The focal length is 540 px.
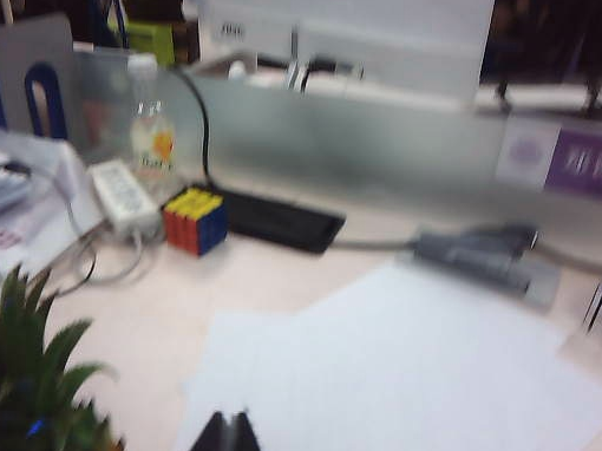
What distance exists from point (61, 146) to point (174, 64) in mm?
433

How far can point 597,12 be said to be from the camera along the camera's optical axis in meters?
3.06

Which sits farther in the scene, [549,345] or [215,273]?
[215,273]

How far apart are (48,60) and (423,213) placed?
629 millimetres

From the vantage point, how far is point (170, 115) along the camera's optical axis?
2.787 feet

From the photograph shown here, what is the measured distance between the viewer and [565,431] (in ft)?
1.60

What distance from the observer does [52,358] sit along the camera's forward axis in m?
0.30

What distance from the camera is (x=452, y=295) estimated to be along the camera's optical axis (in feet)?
2.10

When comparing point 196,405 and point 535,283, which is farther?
point 535,283

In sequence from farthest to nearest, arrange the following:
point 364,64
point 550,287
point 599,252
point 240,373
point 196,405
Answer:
point 364,64, point 599,252, point 550,287, point 240,373, point 196,405

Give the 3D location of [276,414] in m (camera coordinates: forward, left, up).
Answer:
(0.490, 0.022, -0.171)

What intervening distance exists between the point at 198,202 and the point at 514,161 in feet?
1.33

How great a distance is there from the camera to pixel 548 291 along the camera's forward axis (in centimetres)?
64.8

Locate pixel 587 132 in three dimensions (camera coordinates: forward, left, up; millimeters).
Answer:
(636, -331, 108)

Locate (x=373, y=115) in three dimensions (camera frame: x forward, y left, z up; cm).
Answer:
(74.0, -10.0, 15.2)

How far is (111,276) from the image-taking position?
649 millimetres

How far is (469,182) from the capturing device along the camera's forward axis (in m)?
0.73

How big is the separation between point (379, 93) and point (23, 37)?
553 mm

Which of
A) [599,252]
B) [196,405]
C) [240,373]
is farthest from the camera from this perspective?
[599,252]

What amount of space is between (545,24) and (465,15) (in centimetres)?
268.6

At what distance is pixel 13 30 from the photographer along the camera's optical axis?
0.76 meters

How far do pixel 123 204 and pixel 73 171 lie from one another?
3.94 inches

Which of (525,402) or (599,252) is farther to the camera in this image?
(599,252)
